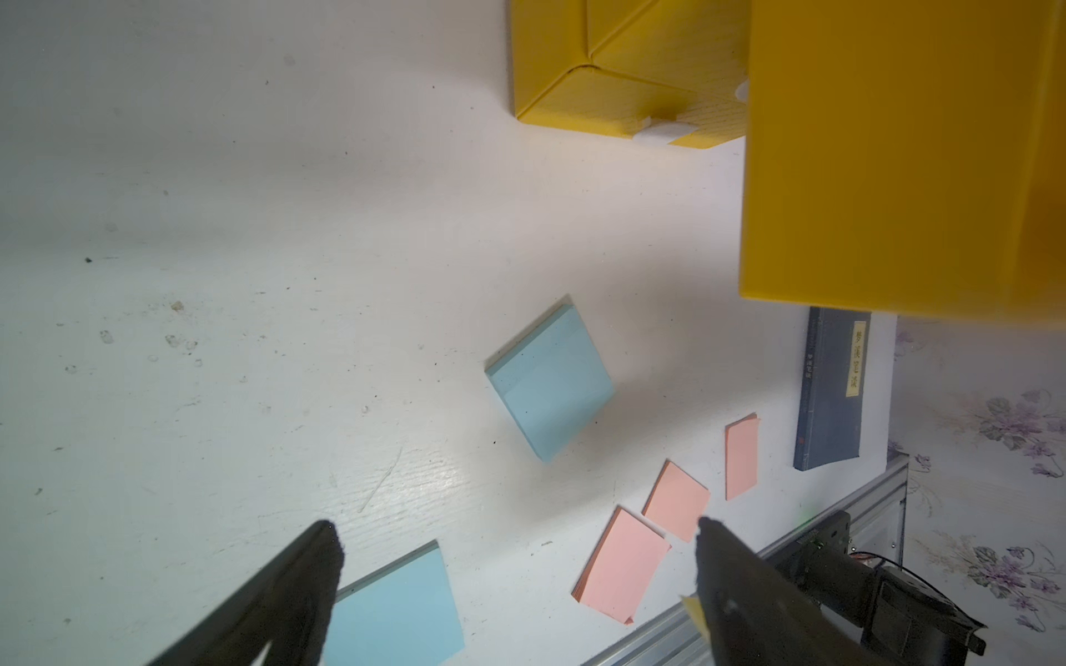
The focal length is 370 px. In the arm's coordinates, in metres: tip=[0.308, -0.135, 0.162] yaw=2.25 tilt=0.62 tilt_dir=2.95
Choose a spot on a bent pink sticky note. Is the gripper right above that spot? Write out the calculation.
Bent pink sticky note: pixel (630, 549)
Going straight down, the gripper lands at: (408, 396)
Offset right in the picture ~ 0.186 m
Offset up in the picture ~ -0.153 m
Picture right, in the arm's axes = (cos(yaw), sin(yaw)) = (cos(2.25), sin(2.25)) = (-0.628, 0.778)
Picture up, in the arm's axes = (-sin(yaw), cos(yaw)) = (-0.778, -0.628)
Move = offset right * picture right + offset up * picture up = 0.186 * (-0.628, 0.778) + (-0.153) * (-0.778, -0.628) = (0.002, 0.241) m
New position = tip + move = (0.308, -0.135) + (0.002, 0.241) = (0.310, 0.106) m
Length of the move = sqrt(0.002**2 + 0.241**2) = 0.241 m
Lined up (within 0.02 m)? 0.241 >= 0.02, so no
